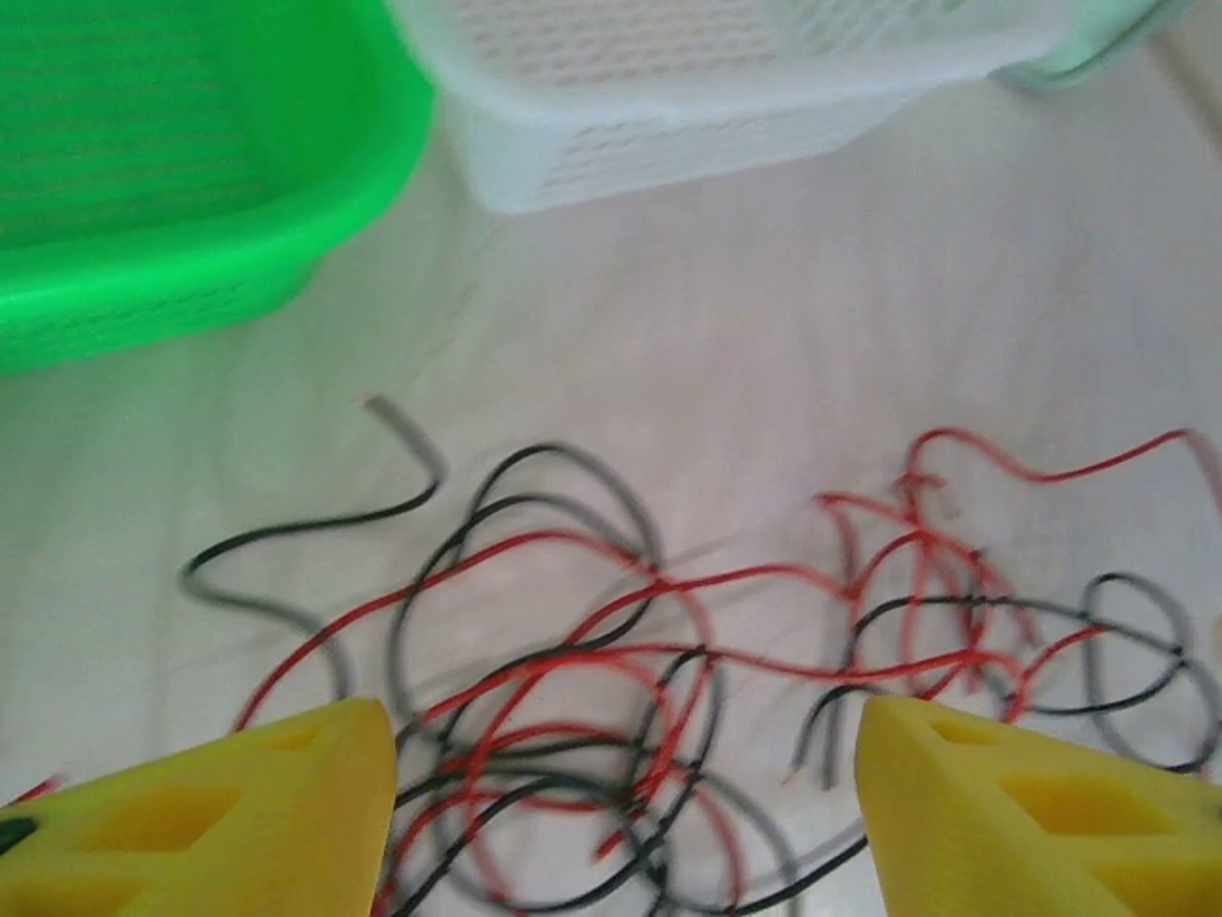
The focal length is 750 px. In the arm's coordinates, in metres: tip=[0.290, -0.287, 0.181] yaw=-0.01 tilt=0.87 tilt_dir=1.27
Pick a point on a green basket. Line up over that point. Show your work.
Green basket: at (197, 144)
Spot straight below the gripper: (464, 745)
Gap right in the image ≈ -0.111 m
Gap up in the image ≈ 0.206 m
Image right, in the arm's axes = (cos(yaw), sin(yaw)) = (cos(-0.01), sin(-0.01)) = (1.000, -0.010)
Image up, in the arm's axes = (-sin(yaw), cos(yaw)) = (0.010, 1.000)
Move = gap right × image right + gap up × image up = -0.111 × (1.000, -0.010) + 0.206 × (0.010, 1.000) = (-0.109, 0.207) m
New position = tip + move = (0.290, -0.287) + (-0.109, 0.207) = (0.181, -0.080) m
Distance to move = √((-0.109)² + 0.207²) = 0.234 m
Lined up to begin with (within 0.02 m)? 0.234 ≥ 0.02, so no
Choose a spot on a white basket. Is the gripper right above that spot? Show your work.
White basket: at (575, 100)
Spot straight below the gripper: (464, 745)
Gap right in the image ≈ 0.007 m
Gap up in the image ≈ 0.163 m
Image right, in the arm's axes = (cos(yaw), sin(yaw)) = (cos(-0.01), sin(-0.01)) = (1.000, -0.010)
Image up, in the arm's axes = (-sin(yaw), cos(yaw)) = (0.010, 1.000)
Move = gap right × image right + gap up × image up = 0.007 × (1.000, -0.010) + 0.163 × (0.010, 1.000) = (0.009, 0.163) m
New position = tip + move = (0.290, -0.287) + (0.009, 0.163) = (0.299, -0.124) m
Distance to move = √(0.009² + 0.163²) = 0.163 m
Lined up (within 0.02 m)? 0.163 ≥ 0.02, so no
